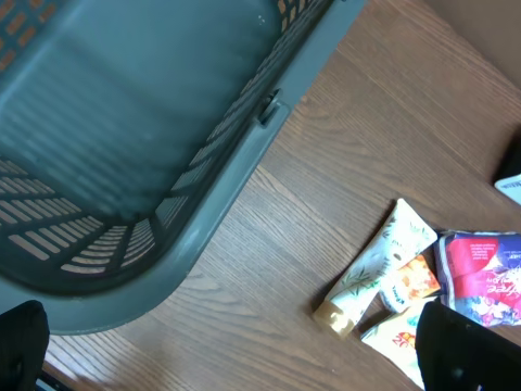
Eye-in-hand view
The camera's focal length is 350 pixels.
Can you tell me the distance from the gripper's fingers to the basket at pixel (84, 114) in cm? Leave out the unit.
39.2
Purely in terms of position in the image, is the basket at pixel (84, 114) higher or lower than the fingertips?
higher
